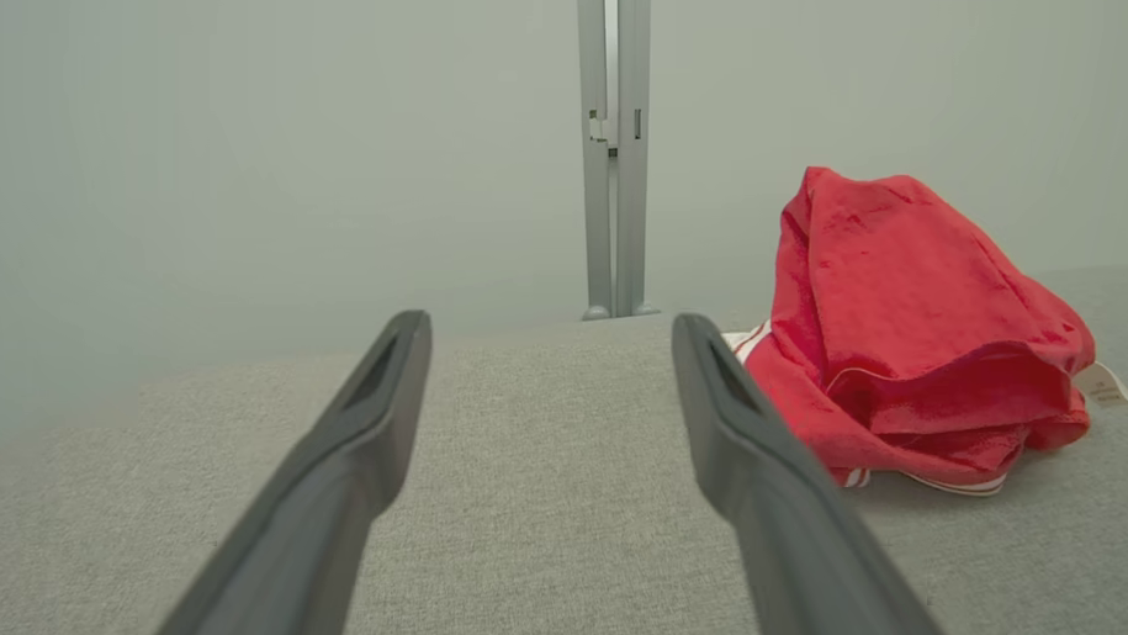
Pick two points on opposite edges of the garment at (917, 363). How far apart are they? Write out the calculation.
True size ≈ 15.2 cm
Endpoints: (779, 244), (1021, 452)
Size in pixels = √((1021 - 779)² + (452 - 244)²) = 319 px
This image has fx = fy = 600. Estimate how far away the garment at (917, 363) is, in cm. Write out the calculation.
Depth = focal length × true size / size in pixels = 600 × 15.2 / 319 = 28.6 cm
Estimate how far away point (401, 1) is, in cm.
66.0
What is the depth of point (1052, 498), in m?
0.28
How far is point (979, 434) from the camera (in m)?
0.27
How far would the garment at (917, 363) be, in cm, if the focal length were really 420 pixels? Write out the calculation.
Depth = focal length × true size / size in pixels = 420 × 15.2 / 319 = 20.0 cm
